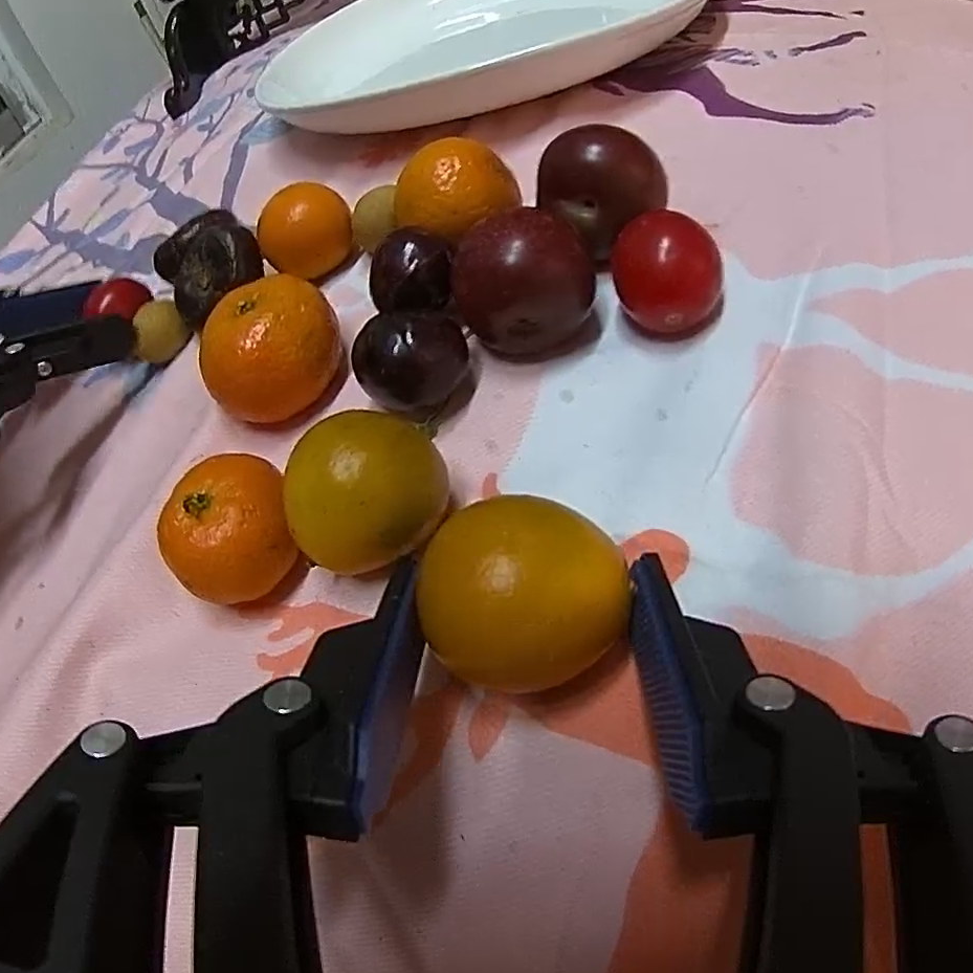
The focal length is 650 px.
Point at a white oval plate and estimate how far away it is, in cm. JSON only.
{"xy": [526, 22], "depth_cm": 32.0}
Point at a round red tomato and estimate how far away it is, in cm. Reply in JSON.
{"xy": [665, 263], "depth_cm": 15.1}
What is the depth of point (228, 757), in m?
0.063
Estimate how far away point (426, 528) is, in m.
0.134
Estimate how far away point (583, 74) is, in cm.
23.3
